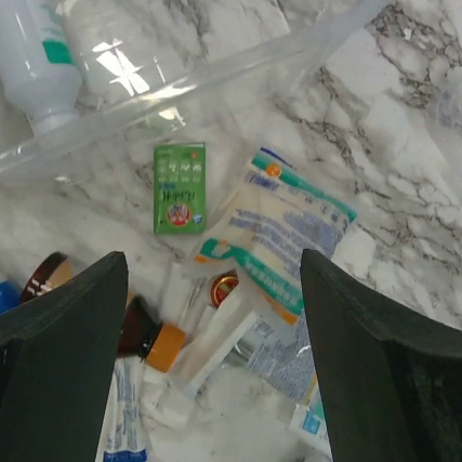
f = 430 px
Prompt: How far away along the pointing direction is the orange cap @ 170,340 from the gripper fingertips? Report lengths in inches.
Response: The approach depth from the fingertips to the orange cap @ 170,340 is about 0.9 in.

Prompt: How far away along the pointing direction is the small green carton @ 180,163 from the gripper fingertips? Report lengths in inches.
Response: The approach depth from the fingertips to the small green carton @ 180,163 is about 4.6 in.

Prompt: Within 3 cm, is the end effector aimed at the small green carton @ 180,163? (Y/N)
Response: N

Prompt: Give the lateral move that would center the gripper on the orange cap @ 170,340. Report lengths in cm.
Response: The horizontal offset in the image from the tool tip to the orange cap @ 170,340 is 3.0 cm to the left.

